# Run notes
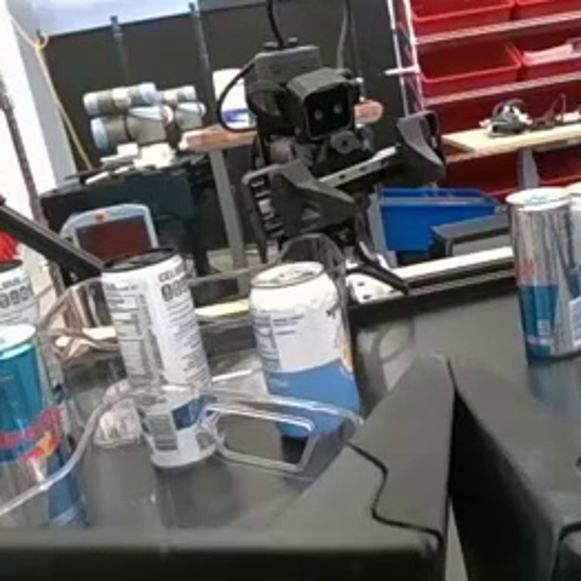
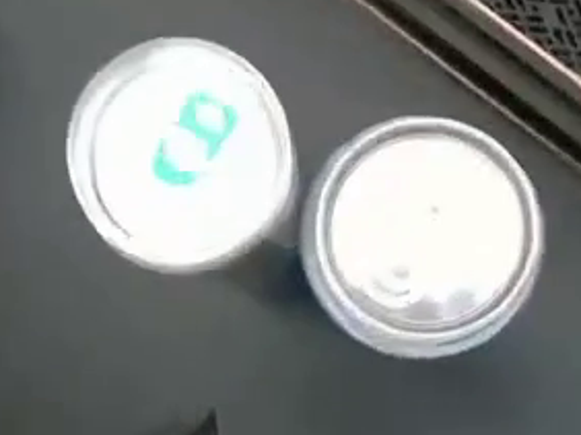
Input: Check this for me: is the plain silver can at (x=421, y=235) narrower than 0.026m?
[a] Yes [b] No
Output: b
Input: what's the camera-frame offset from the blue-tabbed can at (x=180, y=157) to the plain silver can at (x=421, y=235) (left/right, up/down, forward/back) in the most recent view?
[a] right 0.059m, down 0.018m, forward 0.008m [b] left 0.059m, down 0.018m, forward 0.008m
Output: a
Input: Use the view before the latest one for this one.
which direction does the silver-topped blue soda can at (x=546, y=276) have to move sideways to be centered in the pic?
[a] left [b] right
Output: a
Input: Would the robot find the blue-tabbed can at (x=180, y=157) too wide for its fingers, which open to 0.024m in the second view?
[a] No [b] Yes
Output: b
